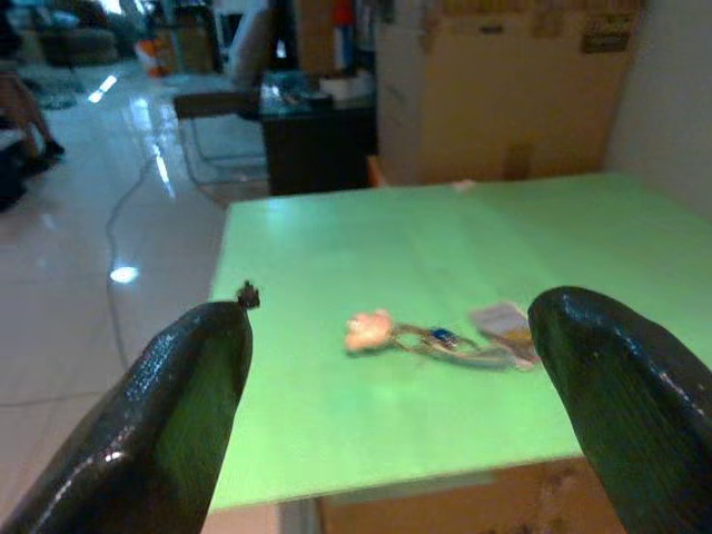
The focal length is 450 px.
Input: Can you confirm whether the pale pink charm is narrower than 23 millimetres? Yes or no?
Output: No
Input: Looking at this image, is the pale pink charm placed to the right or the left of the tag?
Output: Left
